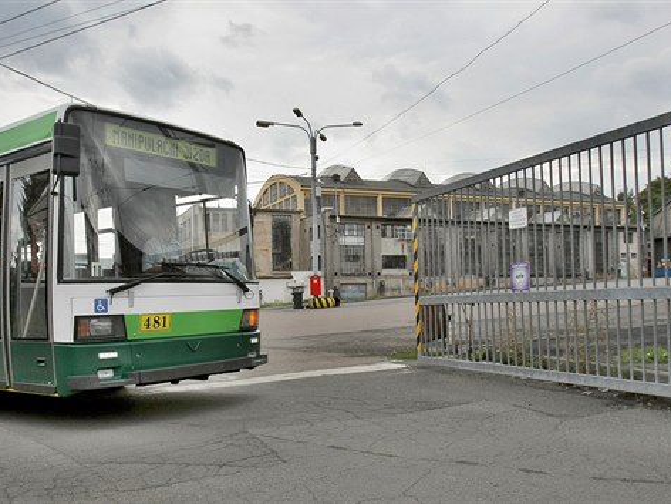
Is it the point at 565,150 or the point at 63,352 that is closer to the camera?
the point at 63,352

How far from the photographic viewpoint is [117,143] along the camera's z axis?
22.4 feet

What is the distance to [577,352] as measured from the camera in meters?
7.46

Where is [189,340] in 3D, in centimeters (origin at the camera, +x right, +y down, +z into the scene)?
(-151, 92, 703)

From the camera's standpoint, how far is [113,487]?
4.67 m

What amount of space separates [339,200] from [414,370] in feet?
231

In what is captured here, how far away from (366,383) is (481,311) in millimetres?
1825

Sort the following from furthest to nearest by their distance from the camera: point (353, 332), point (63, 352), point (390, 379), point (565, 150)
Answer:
point (353, 332), point (390, 379), point (565, 150), point (63, 352)

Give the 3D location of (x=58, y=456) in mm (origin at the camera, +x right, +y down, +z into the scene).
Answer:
(-2277, 1680, 5603)

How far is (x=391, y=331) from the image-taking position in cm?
1766

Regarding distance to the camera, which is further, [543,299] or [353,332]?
[353,332]

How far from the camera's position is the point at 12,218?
7052 millimetres

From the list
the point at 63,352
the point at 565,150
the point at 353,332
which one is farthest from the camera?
the point at 353,332

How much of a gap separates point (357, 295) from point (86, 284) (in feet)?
178

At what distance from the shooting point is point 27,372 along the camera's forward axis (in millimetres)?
6677

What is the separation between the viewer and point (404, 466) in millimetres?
4983

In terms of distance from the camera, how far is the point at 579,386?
778cm

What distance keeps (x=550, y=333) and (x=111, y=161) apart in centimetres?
526

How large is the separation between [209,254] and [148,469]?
2855 millimetres

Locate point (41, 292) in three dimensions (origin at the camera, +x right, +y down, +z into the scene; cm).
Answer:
(-282, 39, 653)

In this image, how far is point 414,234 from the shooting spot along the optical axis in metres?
10.4

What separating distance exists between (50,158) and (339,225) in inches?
2150

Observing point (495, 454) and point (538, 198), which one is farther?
point (538, 198)
